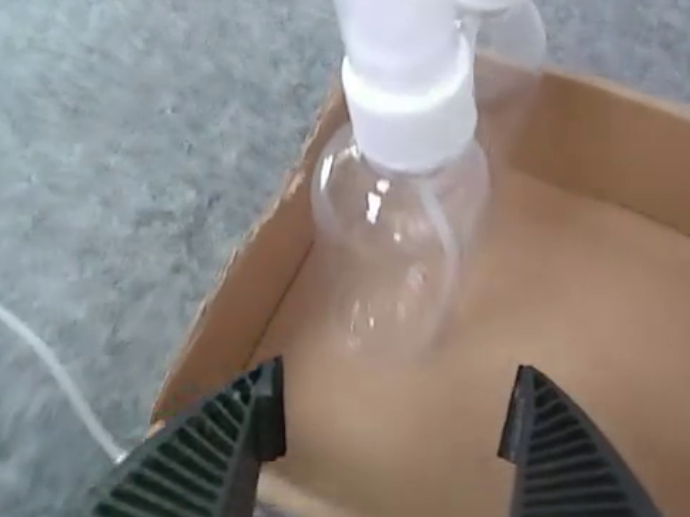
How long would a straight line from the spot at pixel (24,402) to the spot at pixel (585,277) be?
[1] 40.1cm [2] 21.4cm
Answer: 2
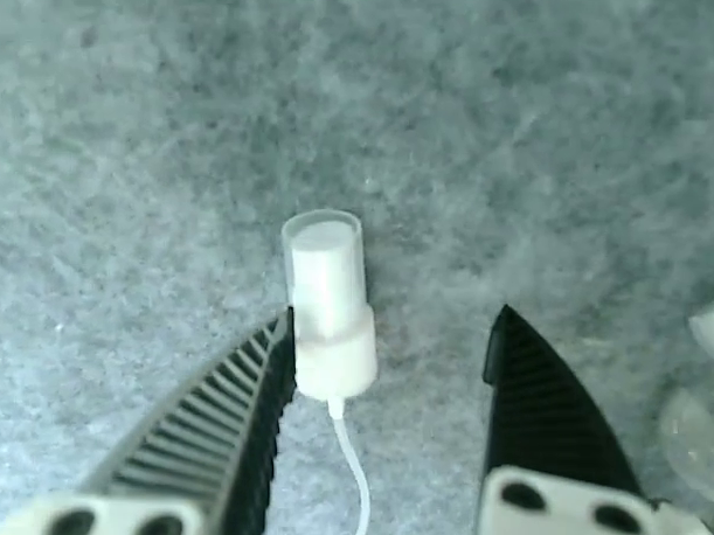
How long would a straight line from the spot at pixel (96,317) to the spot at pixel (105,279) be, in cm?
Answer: 1.2cm
